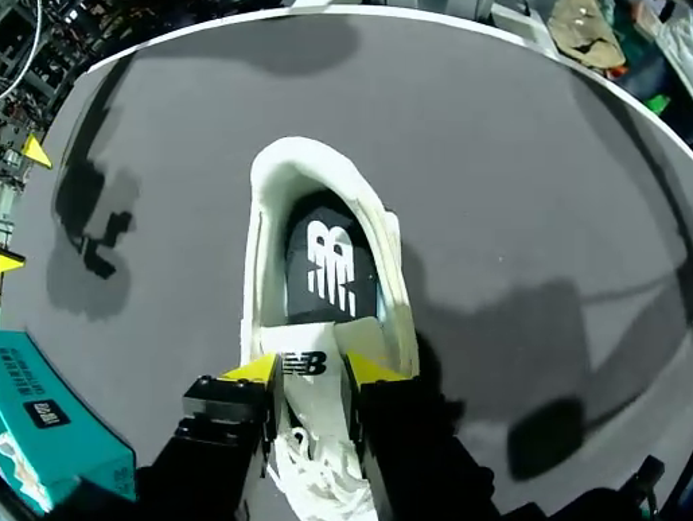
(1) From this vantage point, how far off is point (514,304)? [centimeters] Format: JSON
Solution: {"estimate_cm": 20.0}
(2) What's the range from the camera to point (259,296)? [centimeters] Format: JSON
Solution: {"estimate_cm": 13.9}
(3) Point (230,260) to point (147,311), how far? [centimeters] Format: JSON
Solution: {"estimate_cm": 11.2}
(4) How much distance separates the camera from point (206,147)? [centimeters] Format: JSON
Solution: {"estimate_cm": 25.7}
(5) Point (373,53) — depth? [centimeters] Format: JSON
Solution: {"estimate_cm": 26.0}
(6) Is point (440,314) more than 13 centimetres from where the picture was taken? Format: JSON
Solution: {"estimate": true}
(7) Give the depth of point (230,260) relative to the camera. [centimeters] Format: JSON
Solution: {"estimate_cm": 23.1}
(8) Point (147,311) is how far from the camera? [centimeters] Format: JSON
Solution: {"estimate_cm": 23.2}
